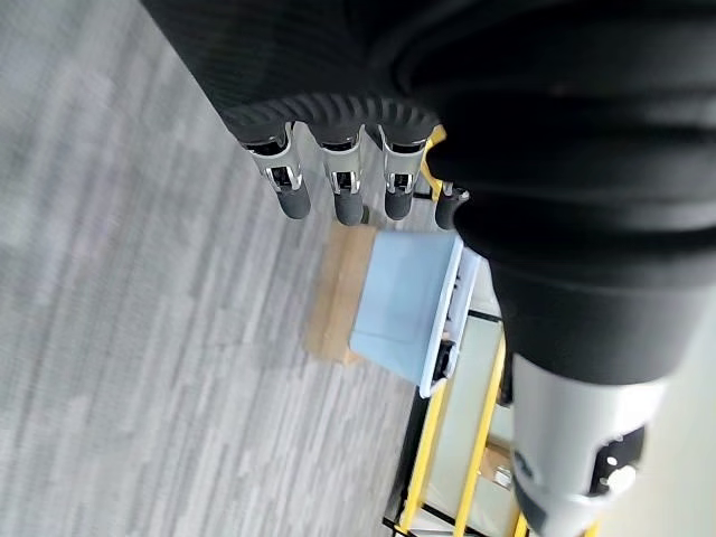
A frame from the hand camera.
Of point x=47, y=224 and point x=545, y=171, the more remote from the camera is point x=47, y=224.
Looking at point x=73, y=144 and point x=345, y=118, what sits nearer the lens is point x=345, y=118.
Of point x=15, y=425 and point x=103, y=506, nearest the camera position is point x=15, y=425.
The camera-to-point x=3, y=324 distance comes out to 44.4cm.
